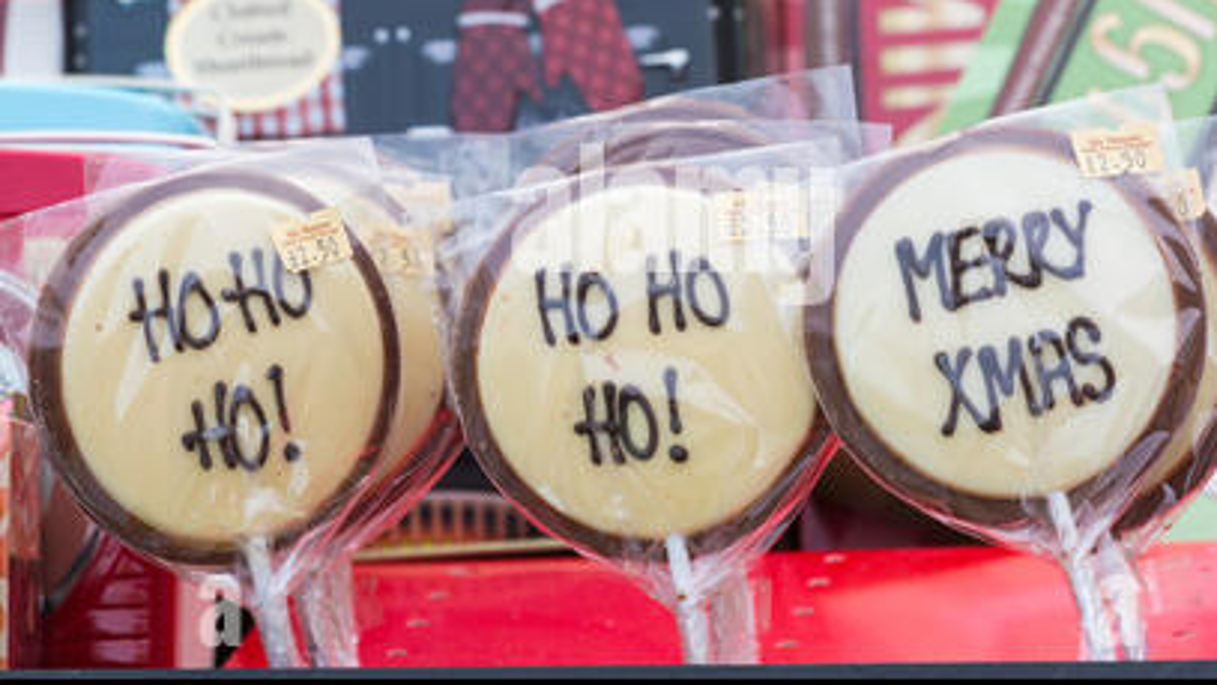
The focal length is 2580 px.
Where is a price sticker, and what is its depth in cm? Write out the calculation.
Location: (1116, 151)
Opposite edges: (1074, 151), (1161, 151)
Span in the image = 1161 − 1074 = 87 px
Actual span ≈ 1.7 cm
Depth = focal length × actual span ÷ span in the image = 2580 × 1.7 ÷ 87 = 50.4 cm
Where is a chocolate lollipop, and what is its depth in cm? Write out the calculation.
Location: (1006, 327)
Opposite edges: (817, 255), (1191, 399)
Span in the image = √((1191 − 817)² + (399 − 255)²) = 401 px
Actual span ≈ 7.9 cm
Depth = focal length × actual span ÷ span in the image = 2580 × 7.9 ÷ 401 = 50.8 cm
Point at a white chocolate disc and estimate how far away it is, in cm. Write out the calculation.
Location: (210, 372)
Opposite edges: (130, 210), (291, 530)
Span in the image = √((291 − 130)² + (530 − 210)²) = 358 px
Actual span ≈ 7.4 cm
Depth = focal length × actual span ÷ span in the image = 2580 × 7.4 ÷ 358 = 53.3 cm
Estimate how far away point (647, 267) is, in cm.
52.4
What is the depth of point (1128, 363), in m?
0.504
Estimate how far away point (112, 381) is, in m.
0.534
